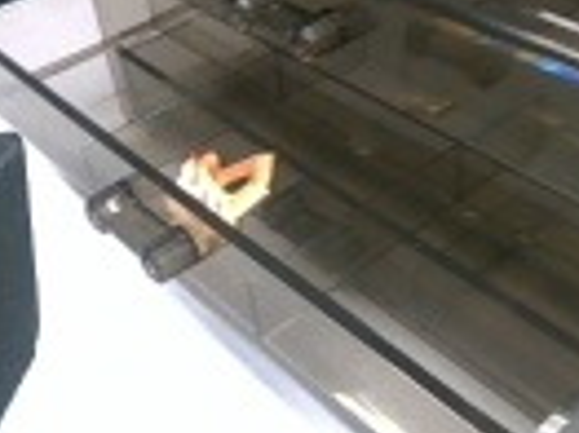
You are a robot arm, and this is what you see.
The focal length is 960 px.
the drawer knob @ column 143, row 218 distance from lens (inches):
9.1
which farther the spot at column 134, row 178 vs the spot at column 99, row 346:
spot at column 99, row 346
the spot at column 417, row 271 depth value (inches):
9.4
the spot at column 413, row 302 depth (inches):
9.2
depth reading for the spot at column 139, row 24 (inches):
12.3
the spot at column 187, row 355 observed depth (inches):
10.6
